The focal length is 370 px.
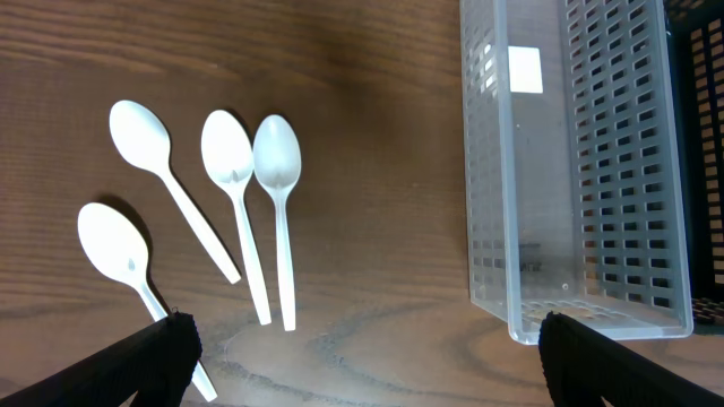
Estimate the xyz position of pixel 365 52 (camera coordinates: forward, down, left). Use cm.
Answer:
(32.4, -13.4, 0.2)

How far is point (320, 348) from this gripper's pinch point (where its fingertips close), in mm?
215

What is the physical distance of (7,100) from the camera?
10.78 inches

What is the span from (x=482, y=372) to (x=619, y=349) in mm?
270

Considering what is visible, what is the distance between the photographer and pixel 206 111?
29.7 centimetres

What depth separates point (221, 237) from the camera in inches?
11.34

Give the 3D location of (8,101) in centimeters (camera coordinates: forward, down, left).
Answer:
(27.4, -7.7, 27.0)

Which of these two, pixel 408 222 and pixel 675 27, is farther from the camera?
pixel 675 27

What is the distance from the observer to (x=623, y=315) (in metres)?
0.269

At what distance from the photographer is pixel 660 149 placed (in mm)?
262

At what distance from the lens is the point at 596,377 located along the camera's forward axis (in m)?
0.072

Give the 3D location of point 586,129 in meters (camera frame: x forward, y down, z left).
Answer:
(0.332, -0.068, -0.199)

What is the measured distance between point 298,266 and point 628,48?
0.313 m

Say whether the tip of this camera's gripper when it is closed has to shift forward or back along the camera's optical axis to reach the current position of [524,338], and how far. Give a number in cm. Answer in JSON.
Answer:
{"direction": "forward", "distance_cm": 12.9}

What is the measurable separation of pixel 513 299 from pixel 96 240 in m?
0.295

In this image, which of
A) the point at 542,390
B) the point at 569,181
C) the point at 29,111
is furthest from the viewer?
the point at 569,181

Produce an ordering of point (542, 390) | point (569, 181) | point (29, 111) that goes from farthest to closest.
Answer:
point (569, 181) → point (542, 390) → point (29, 111)

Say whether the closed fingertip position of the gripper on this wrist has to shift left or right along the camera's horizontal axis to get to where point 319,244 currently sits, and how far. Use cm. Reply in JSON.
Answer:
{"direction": "left", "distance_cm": 3.8}

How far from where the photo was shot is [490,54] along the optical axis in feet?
0.907

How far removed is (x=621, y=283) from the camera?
0.961 ft

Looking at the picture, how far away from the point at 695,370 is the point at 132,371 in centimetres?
46.1

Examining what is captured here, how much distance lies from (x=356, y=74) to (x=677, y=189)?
255 mm

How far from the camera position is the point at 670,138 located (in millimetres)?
254

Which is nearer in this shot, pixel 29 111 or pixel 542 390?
pixel 29 111

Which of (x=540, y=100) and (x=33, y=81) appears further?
(x=540, y=100)

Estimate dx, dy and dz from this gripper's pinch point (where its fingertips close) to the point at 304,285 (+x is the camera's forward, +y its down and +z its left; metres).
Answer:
(0.199, 0.031, 0.049)

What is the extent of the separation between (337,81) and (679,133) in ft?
1.075
